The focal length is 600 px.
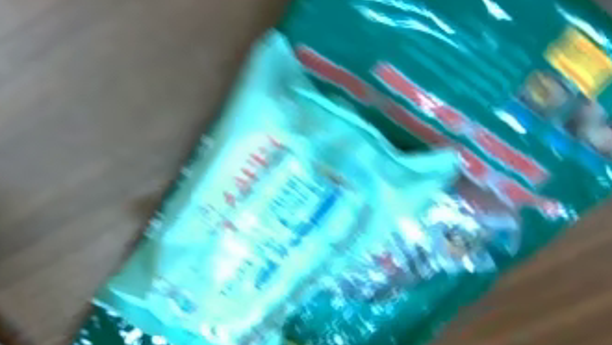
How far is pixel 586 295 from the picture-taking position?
0.914 feet

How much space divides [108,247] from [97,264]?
0.43 inches

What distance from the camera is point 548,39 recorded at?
19.9 centimetres

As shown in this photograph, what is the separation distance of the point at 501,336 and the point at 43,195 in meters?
0.213

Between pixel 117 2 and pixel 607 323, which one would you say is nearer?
pixel 117 2

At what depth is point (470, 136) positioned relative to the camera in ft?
0.699

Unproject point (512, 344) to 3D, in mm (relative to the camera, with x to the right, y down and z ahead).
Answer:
(92, 78, 290)

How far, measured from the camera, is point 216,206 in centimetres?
20.8

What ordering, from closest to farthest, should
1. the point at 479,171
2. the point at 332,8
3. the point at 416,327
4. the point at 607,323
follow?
the point at 332,8 < the point at 479,171 < the point at 416,327 < the point at 607,323

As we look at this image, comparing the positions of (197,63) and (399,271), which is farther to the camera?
(399,271)

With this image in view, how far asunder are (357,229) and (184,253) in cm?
6.3

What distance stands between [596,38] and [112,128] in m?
0.170

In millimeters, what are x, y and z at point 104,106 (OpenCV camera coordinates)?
(-78, -26, 226)

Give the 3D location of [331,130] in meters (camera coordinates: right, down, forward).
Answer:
(0.008, -0.014, 0.201)

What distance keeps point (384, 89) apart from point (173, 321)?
120 millimetres

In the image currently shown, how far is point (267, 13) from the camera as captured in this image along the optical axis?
213 mm

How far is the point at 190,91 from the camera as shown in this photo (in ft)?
0.738

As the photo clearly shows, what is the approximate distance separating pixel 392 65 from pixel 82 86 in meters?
0.115

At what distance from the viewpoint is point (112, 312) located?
0.261 metres

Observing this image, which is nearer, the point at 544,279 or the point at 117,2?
the point at 117,2

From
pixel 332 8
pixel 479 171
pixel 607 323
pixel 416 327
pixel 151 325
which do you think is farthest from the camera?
pixel 607 323

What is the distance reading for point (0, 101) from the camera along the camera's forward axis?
0.223 m

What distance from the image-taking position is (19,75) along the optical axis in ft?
0.717
